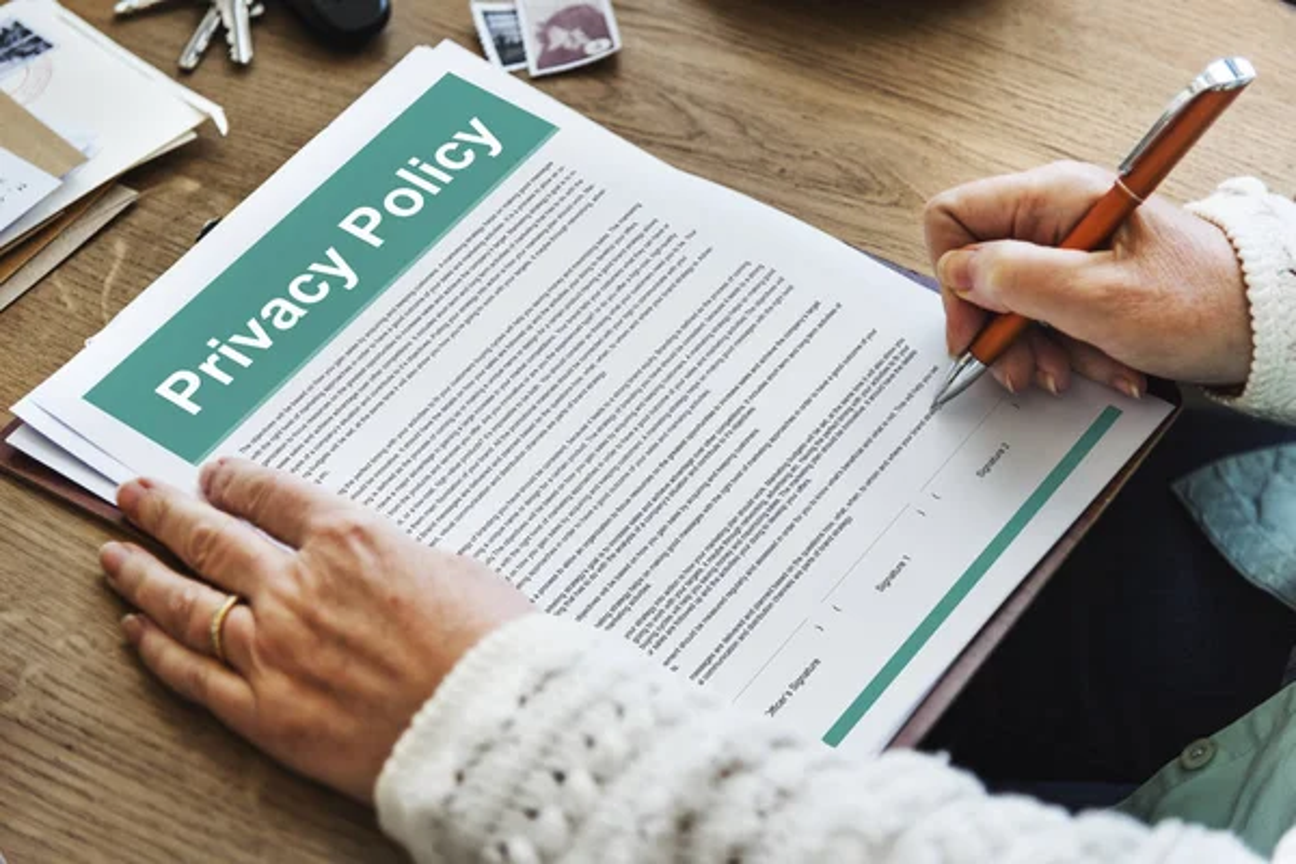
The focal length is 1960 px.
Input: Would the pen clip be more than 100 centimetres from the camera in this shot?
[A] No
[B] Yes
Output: A
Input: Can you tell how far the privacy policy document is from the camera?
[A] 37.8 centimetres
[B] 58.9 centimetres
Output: B
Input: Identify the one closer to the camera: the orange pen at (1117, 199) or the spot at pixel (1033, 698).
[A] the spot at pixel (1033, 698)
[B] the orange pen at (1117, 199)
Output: B
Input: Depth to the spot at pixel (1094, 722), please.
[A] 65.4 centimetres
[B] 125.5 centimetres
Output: A
